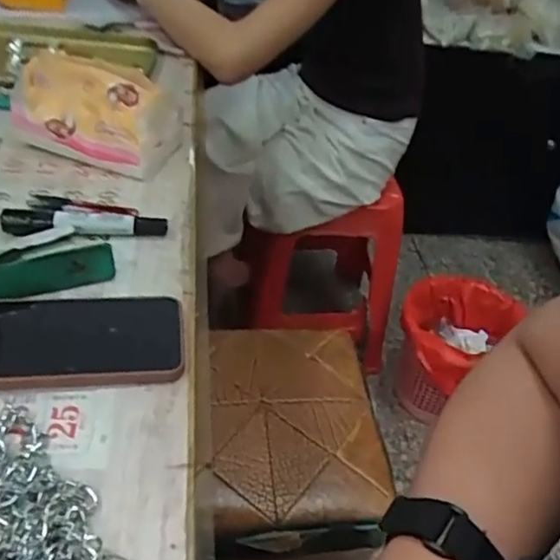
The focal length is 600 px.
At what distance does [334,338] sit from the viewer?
3.212 ft

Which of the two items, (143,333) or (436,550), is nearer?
(436,550)

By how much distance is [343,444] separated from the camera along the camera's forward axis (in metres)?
0.823

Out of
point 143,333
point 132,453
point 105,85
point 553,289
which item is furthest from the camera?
point 553,289

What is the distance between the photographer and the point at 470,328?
1.312m

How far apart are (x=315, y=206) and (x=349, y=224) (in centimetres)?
10.4

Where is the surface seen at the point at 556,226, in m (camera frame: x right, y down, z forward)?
(0.737, -0.142, 1.588)

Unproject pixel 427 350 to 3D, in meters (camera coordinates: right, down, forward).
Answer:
(0.286, 0.137, 1.148)

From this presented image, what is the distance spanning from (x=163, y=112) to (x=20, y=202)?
0.536 ft

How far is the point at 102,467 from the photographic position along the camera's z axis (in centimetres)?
36.8

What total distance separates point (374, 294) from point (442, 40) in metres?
0.752

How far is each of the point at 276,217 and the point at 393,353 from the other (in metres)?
0.545

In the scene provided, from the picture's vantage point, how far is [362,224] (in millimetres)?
1180

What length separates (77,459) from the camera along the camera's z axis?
370mm

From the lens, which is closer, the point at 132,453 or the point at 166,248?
the point at 132,453

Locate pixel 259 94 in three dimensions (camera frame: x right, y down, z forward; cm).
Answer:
(-3.6, -32.7, 106.2)

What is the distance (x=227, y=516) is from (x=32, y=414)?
41.9 cm

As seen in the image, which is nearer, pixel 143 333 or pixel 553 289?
pixel 143 333

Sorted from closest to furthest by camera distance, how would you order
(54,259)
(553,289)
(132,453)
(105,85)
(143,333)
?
1. (132,453)
2. (54,259)
3. (143,333)
4. (105,85)
5. (553,289)

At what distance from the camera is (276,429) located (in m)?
0.829

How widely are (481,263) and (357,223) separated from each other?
800 mm

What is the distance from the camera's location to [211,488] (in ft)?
2.498

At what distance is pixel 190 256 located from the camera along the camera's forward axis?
0.525m
